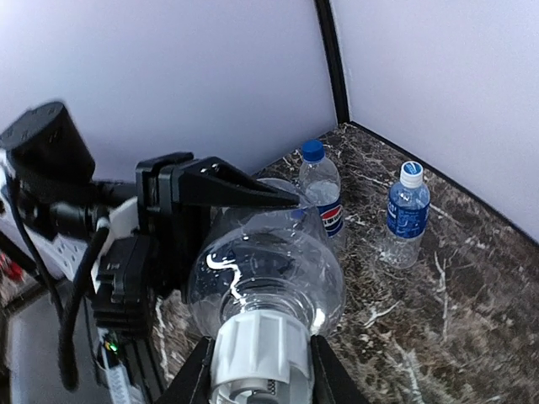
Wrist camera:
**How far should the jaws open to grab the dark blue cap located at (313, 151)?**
approx. 2.8 centimeters

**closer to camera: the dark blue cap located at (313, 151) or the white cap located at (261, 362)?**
the white cap

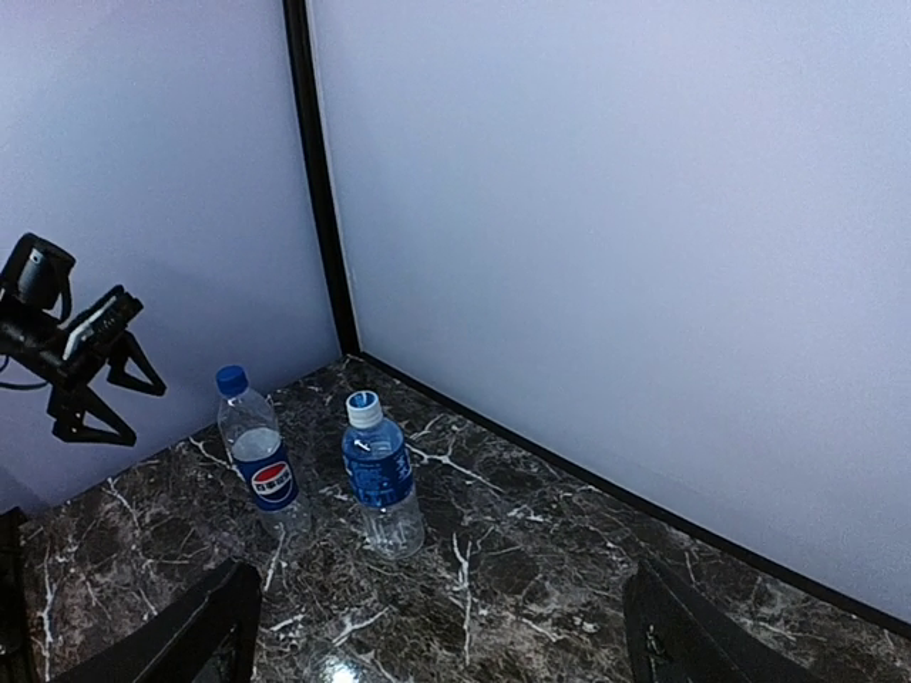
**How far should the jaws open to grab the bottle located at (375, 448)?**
approx. 6.0 centimeters

